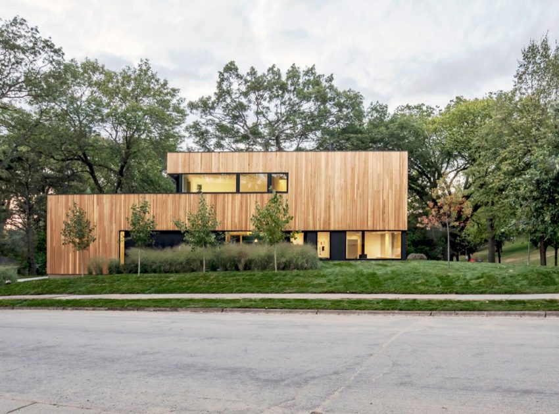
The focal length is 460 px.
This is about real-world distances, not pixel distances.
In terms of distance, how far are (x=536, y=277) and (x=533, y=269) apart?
1.83 meters

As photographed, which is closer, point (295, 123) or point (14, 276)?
point (14, 276)

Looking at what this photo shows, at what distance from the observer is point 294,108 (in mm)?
42188

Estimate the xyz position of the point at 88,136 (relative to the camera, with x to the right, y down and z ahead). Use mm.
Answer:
(-14765, -5464, 35500)

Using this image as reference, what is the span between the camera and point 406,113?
1807 inches

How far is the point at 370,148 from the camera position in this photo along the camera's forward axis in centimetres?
4069

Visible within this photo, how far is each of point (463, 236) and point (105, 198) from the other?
3248cm

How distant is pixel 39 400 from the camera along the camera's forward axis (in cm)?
512

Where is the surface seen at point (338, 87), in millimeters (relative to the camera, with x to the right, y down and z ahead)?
(5474, -11162, 42719)

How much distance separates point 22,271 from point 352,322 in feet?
129

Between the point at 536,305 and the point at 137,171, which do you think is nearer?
the point at 536,305

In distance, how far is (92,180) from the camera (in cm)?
4353

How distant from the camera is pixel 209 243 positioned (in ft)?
73.2

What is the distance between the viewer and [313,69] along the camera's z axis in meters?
42.7

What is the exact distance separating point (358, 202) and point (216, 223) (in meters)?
9.27

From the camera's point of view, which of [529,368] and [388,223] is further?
[388,223]

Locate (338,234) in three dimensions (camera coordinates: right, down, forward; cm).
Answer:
(363, 172, 2833)

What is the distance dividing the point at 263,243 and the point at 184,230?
158 inches

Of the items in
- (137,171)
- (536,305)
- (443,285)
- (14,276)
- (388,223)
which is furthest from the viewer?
(137,171)

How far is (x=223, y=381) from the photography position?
5.73m

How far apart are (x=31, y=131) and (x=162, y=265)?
15.2 metres

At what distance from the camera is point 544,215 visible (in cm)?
1673

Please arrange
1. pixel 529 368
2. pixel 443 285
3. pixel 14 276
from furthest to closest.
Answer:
pixel 14 276 → pixel 443 285 → pixel 529 368
